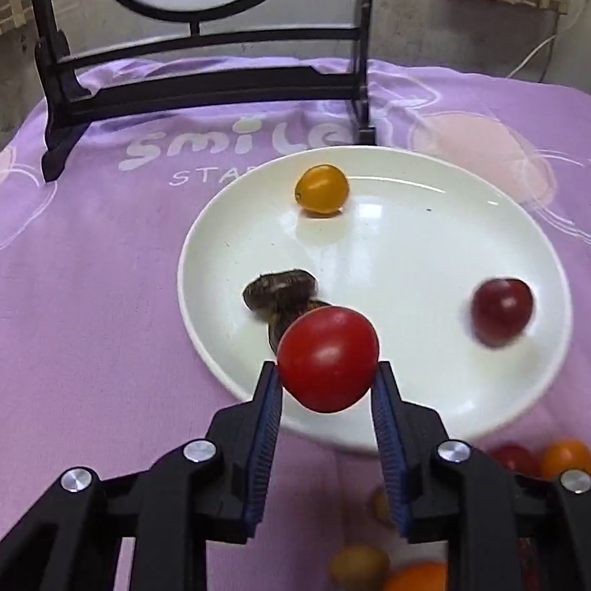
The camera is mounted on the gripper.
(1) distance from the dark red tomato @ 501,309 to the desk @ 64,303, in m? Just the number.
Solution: 0.293
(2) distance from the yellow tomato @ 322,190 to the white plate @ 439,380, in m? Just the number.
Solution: 0.159
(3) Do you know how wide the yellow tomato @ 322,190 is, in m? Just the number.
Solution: 0.042
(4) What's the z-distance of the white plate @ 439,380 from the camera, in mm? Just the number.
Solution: 228
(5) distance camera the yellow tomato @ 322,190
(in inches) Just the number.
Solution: 11.8
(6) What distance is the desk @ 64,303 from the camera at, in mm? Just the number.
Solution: 253
